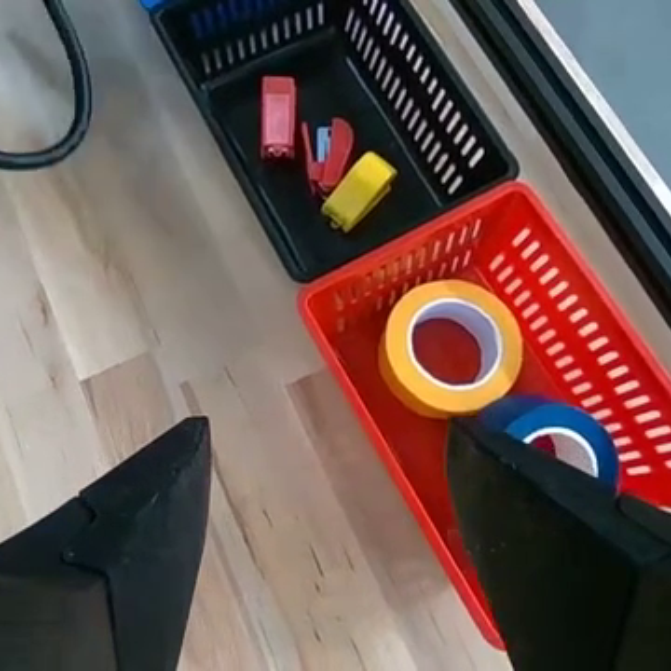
**In a mirror-image copy of the picture, is the yellow tape roll located at x=450, y=351 farther left than the blue tape roll located at x=558, y=433?**
no

**If I put my fingers on the right side of the blue tape roll located at x=558, y=433, from the camera's view, are they between the blue tape roll located at x=558, y=433 and the yellow tape roll located at x=450, y=351?**
no

